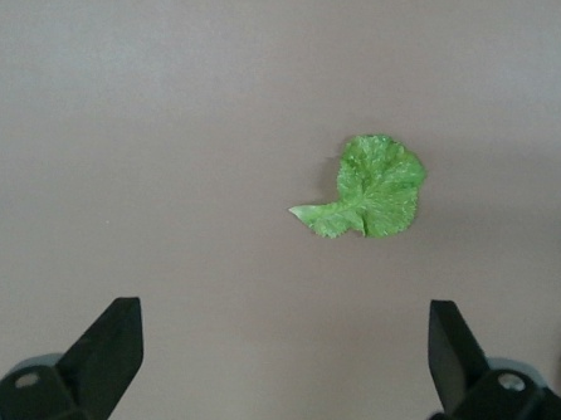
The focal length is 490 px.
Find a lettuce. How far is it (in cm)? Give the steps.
Location: (380, 176)
Opposite edges: (331, 237), (407, 150)
Size in pixels = sqrt((407 - 331)^2 + (237 - 150)^2) = 116 px
Physical size ≈ 14.4 cm
Distance from the camera = focal length * physical size / size in pixels = 490 * 14.4 / 116 = 60.8 cm
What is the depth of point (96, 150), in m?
0.599
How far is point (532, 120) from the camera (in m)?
0.615
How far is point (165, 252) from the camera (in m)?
0.615
